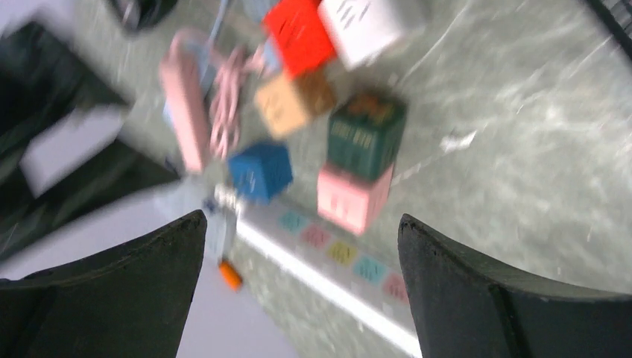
- how wide the blue cube plug @ (259, 167) is? (in centimeters)
- 8.0 cm
- Could you tell me the width of the green cube @ (367, 122)? (in centimeters)
- 7.3 cm
- What is the depth value of the blue cube plug @ (259, 167)? (in centimeters)
- 39.8 cm
- which is nearer, the long white power strip @ (349, 277) or the green cube @ (367, 122)
- The green cube
